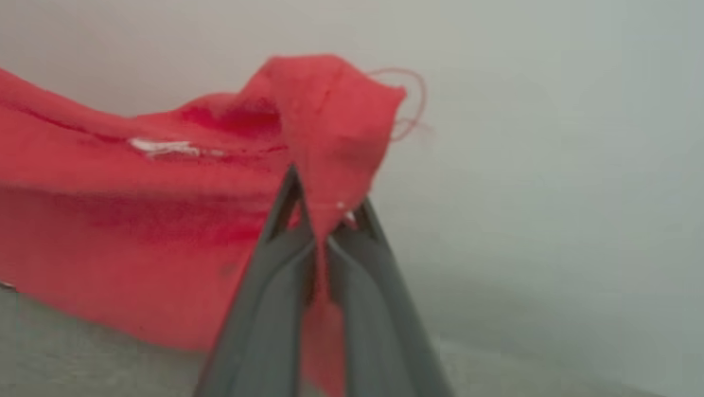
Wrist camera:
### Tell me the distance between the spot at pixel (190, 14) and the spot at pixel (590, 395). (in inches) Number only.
14

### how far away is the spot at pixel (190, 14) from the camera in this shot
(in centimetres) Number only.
30

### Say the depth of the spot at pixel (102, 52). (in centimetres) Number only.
33

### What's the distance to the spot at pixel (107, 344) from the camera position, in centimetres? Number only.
22

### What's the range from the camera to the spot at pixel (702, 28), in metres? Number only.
0.27

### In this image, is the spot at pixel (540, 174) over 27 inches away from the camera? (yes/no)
no

